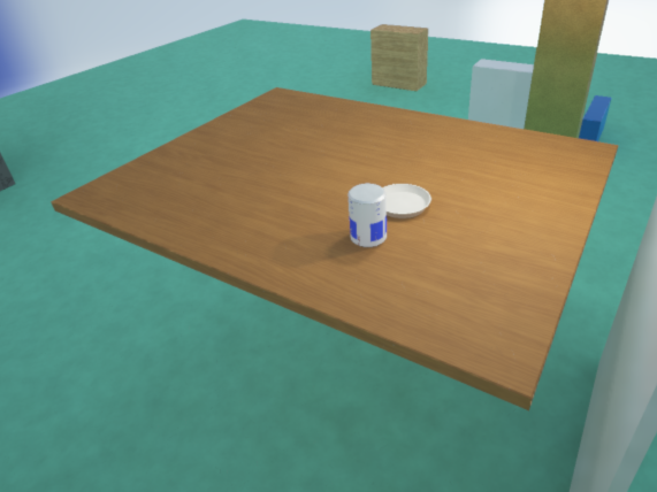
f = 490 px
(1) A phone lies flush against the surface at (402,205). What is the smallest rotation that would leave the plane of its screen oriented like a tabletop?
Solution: Roughly 0 degrees.
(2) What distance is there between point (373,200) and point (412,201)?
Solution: Roughly 8.3 inches.
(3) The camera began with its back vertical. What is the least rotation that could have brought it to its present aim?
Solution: Roughly 37 degrees.
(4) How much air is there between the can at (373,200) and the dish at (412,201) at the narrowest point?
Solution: Roughly 1.7 inches.
